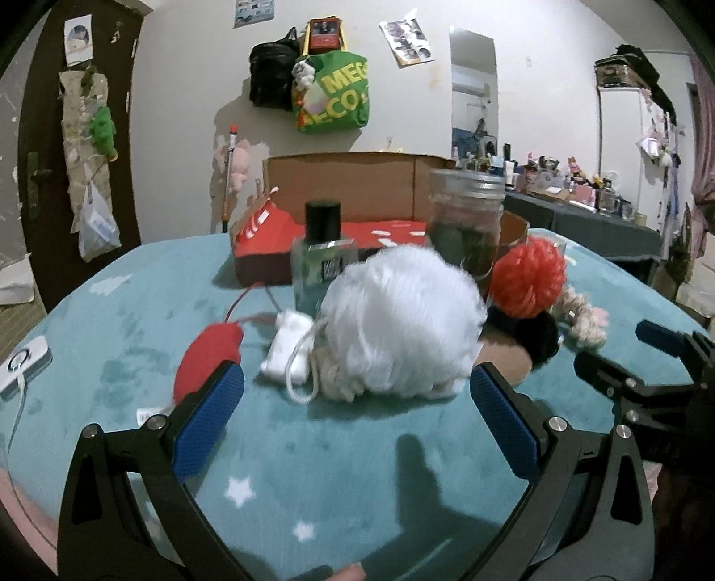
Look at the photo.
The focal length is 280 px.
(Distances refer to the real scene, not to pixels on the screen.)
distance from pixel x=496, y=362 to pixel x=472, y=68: 1584 millimetres
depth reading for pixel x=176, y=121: 1004 millimetres
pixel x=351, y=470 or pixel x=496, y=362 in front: pixel x=351, y=470
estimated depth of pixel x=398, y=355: 125 millimetres
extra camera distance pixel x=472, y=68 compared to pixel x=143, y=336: 836 millimetres
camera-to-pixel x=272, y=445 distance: 124 millimetres
